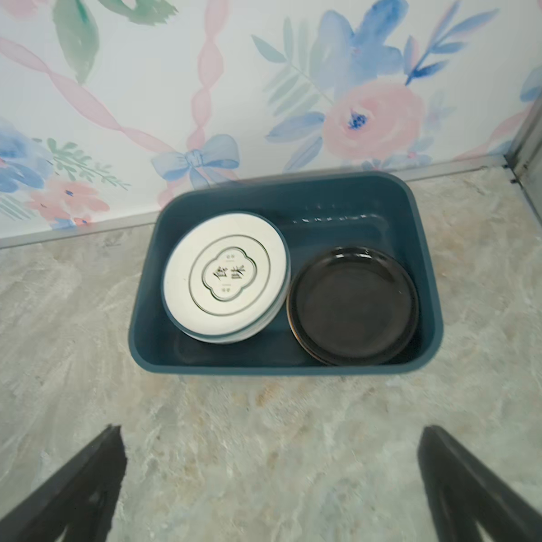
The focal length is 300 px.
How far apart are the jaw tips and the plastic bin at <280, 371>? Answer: 8.8 inches
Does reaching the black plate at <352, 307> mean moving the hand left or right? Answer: Right
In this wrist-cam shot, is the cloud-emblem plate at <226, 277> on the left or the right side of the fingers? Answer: Left
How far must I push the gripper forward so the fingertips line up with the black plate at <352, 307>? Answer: 9.8 inches
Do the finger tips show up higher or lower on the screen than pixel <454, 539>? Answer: Higher
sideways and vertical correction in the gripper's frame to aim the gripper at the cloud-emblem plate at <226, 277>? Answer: Left: 2.2 inches, down: 4.4 inches
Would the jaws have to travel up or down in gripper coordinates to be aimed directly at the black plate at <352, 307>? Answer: Down
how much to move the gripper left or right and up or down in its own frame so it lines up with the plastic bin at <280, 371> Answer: Right: 0.6 inches, down: 5.5 inches
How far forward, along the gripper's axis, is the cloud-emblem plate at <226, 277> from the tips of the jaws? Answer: 12.5 inches
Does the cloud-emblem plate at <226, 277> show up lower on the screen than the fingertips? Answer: No
